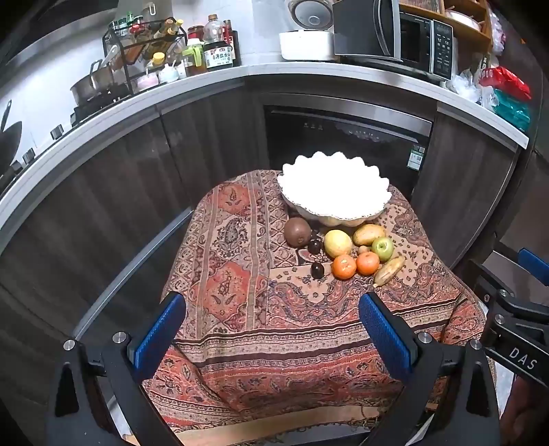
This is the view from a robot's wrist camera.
(1) The patterned cloth and the small banana: which of them is farther from the lens?
Solution: the small banana
(2) how wide is the lemon, more than 9 centimetres? Yes or no?
Solution: no
